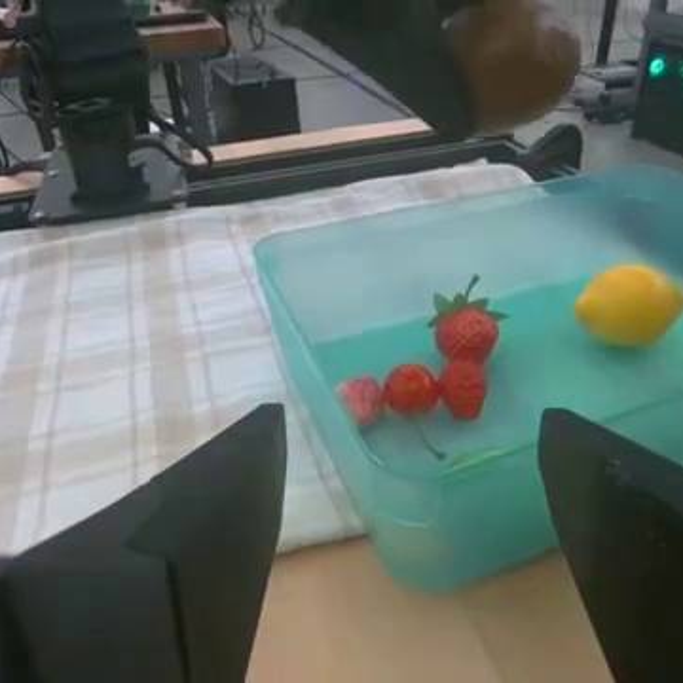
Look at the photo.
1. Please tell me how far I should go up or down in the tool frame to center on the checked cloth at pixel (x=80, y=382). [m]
0.085 m down
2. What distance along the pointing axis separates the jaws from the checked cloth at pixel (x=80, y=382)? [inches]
8.2 in
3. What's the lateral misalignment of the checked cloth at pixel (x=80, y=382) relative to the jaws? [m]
0.164 m to the left
